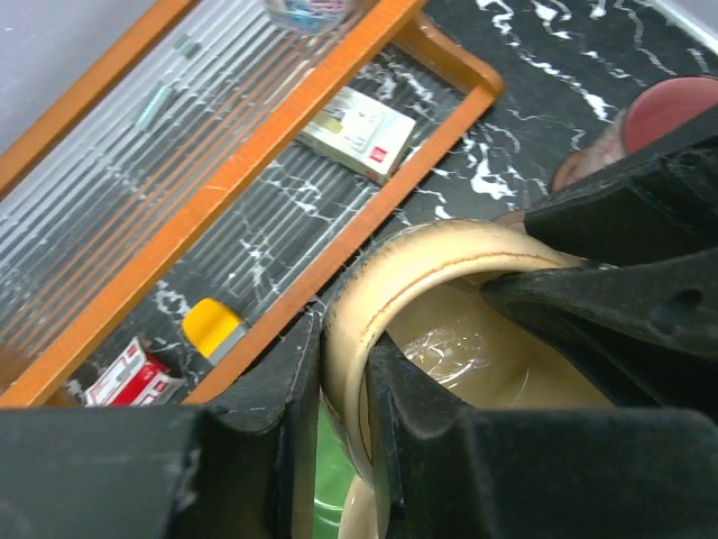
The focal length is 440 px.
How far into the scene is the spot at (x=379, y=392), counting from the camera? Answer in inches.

3.4 in

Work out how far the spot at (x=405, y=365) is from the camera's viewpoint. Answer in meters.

0.100 m

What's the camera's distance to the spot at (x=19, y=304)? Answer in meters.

0.370 m

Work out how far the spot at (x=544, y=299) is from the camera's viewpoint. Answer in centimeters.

10.8 cm

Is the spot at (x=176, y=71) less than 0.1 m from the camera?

no

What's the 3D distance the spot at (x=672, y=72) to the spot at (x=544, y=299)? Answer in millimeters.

428 mm

